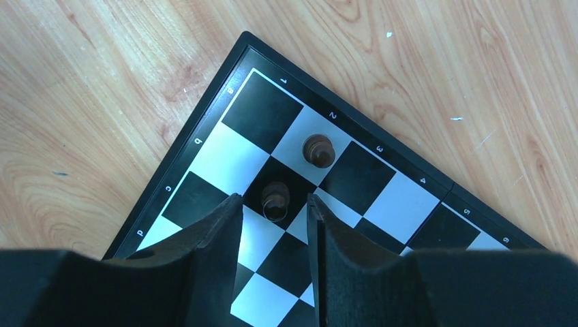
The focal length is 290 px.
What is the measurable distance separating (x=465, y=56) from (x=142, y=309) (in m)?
0.19

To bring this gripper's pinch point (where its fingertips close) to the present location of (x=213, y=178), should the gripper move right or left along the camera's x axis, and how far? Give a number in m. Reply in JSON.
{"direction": "left", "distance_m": 0.034}

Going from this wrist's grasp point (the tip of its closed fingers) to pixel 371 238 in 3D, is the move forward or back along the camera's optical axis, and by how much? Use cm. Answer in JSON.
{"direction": "forward", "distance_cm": 2.0}

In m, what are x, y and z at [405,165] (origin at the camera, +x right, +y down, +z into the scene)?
(0.066, 0.002, 0.162)

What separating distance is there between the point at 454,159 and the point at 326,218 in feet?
0.38

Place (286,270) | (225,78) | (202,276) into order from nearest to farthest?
(202,276) < (225,78) < (286,270)

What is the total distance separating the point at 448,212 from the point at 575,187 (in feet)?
0.30

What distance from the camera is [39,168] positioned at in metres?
0.17

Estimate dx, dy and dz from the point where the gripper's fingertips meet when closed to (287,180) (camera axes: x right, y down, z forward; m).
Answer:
(0.007, -0.009, 0.012)

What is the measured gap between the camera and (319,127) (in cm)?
15.6

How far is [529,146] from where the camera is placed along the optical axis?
17.8 centimetres

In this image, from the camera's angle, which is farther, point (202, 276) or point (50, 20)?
point (50, 20)

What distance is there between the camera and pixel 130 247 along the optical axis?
6.59 inches

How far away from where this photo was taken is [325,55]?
164 mm

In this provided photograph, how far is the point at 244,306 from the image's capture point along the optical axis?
176 millimetres

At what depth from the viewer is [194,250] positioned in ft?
0.25

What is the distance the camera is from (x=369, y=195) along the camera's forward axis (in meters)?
0.16

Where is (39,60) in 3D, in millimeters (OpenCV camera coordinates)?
(-138, -56, 162)

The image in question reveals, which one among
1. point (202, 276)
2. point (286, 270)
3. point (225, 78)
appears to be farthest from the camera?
point (286, 270)

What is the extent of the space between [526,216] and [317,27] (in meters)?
0.18

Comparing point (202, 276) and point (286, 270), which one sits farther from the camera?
point (286, 270)

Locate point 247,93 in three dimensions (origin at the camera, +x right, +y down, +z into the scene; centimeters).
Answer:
(-2.0, -3.5, 15.2)

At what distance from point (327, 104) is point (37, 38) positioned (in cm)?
16.3

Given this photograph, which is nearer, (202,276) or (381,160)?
(202,276)

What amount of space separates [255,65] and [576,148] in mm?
200

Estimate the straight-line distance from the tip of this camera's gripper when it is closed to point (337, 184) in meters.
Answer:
0.04

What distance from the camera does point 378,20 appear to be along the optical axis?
0.529ft
